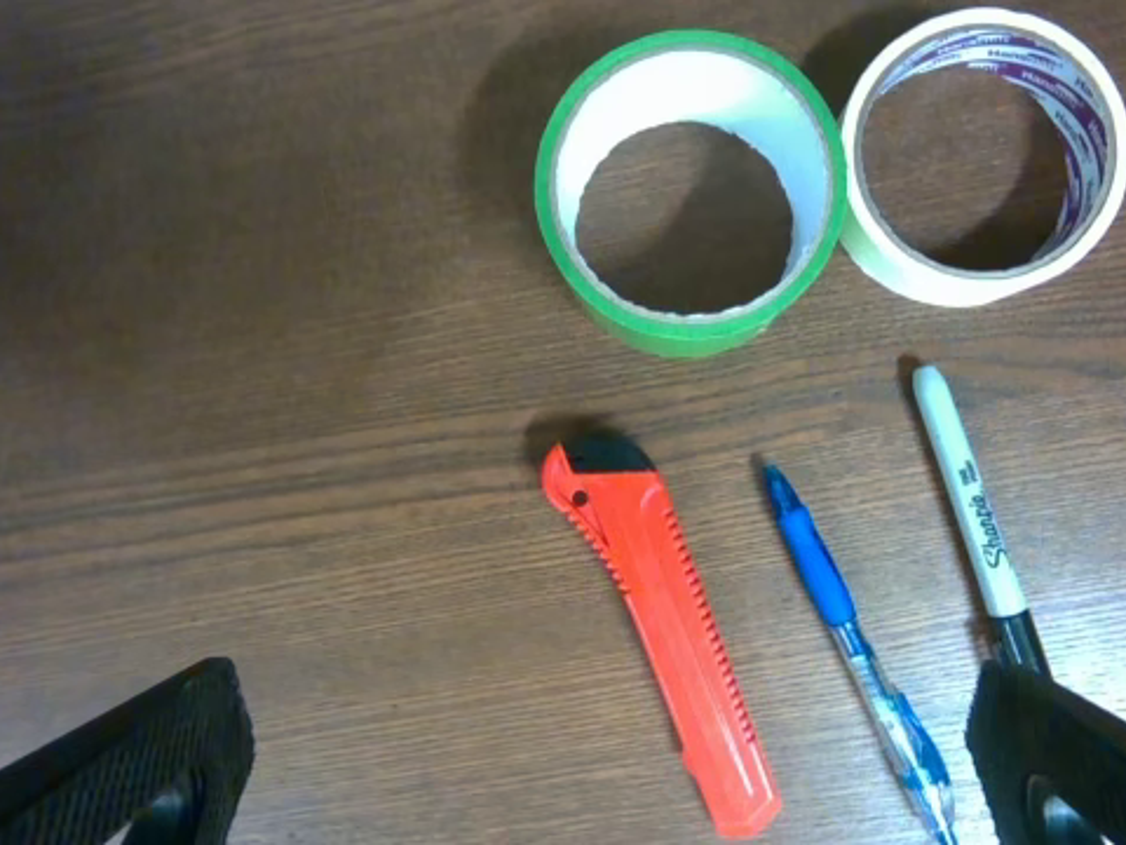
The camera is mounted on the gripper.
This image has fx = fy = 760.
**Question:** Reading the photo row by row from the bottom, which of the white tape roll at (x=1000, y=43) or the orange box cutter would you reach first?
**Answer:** The orange box cutter

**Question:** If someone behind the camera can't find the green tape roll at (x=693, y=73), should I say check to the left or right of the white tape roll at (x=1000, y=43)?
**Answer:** Left

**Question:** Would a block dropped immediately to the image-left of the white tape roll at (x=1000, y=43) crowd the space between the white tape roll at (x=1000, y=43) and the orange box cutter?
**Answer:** Yes

